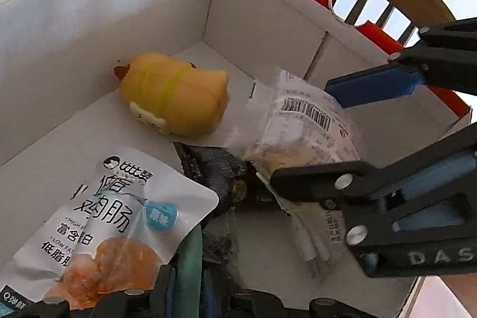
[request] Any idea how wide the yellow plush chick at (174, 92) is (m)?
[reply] about 0.048 metres
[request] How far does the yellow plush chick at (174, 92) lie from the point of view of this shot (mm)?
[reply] about 220 millimetres
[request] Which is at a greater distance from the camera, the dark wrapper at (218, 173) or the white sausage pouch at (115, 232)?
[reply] the dark wrapper
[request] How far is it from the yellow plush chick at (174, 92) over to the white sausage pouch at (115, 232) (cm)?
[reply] about 10.1 centimetres
